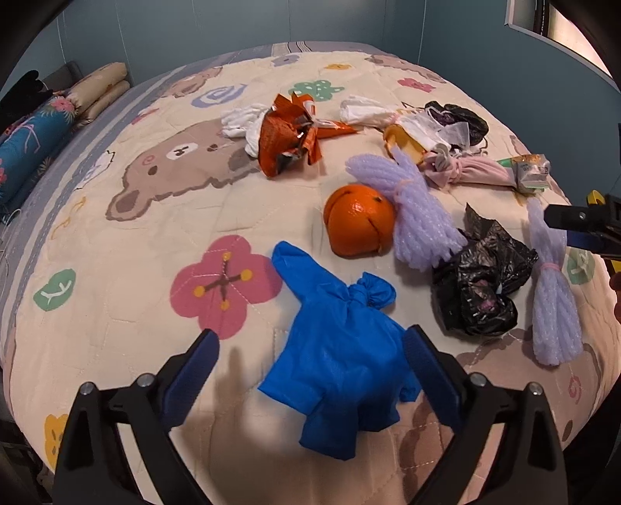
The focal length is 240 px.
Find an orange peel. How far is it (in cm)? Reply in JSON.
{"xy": [357, 222], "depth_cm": 15.6}
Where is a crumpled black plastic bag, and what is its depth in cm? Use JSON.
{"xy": [481, 288], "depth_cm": 10.8}
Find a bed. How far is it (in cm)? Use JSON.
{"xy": [117, 272], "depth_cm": 16.6}
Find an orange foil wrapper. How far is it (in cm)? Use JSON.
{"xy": [287, 136], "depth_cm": 19.7}
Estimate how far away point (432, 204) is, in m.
0.136
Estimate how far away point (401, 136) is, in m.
0.236
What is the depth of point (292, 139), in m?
0.201
